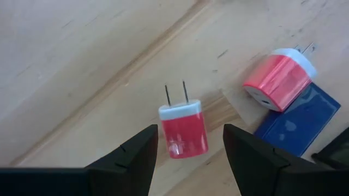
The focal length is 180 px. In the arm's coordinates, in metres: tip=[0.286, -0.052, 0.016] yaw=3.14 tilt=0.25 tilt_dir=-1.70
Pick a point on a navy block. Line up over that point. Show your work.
Navy block: pixel (297, 124)
Going straight down, the gripper lands at: (192, 129)
Gap right in the image ≈ 0.076 m
Gap up in the image ≈ 0.000 m
Image right, in the arm's axes = (cos(yaw), sin(yaw)) = (cos(3.14), sin(3.14)) = (-1.000, 0.002)
Image up, in the arm's axes = (-sin(yaw), cos(yaw)) = (-0.002, -1.000)
Move = gap right × image right + gap up × image up = 0.076 × (-1.000, 0.002) + 0.000 × (-0.002, -1.000) = (-0.076, 0.000) m
Target = tip + move = (0.286, -0.052) + (-0.076, 0.000) = (0.210, -0.052) m
Length of the move = √((-0.076)² + 0.000²) = 0.076 m
Lined up before the move (within 0.02 m)? 0.076 ≥ 0.02, so no
